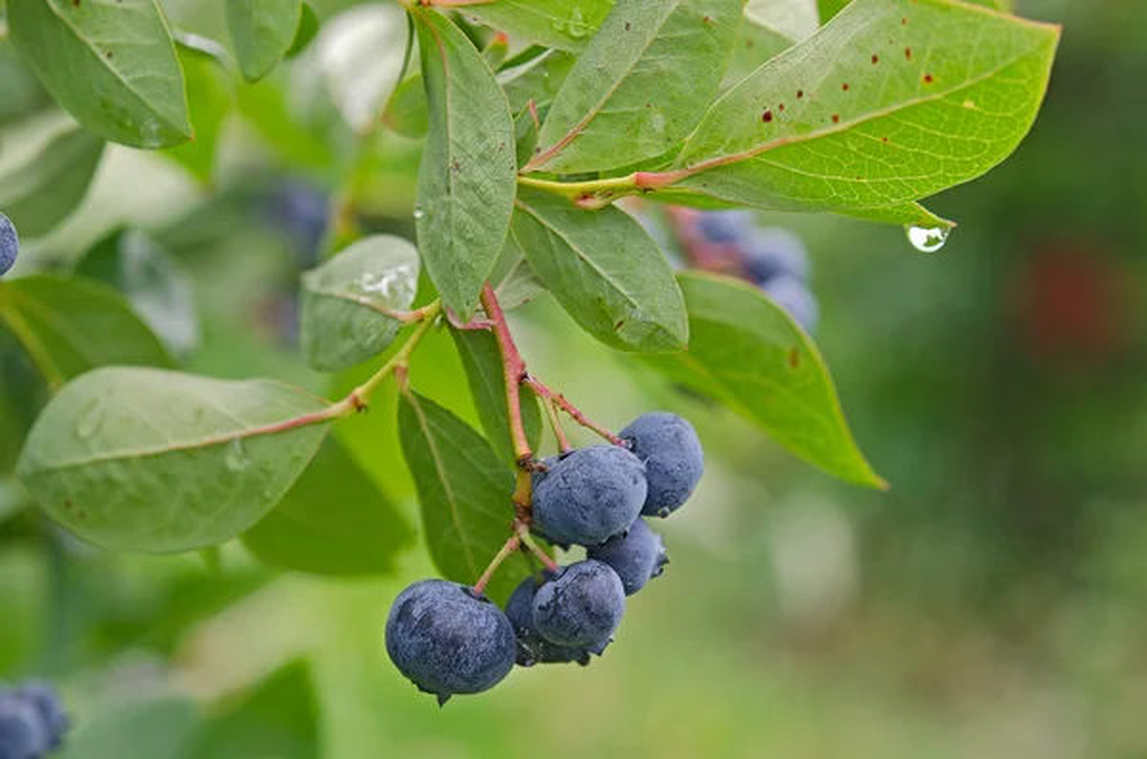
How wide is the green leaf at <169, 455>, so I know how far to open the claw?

0.021 m

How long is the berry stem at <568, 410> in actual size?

0.013 m

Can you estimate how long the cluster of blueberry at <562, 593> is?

0.040 m

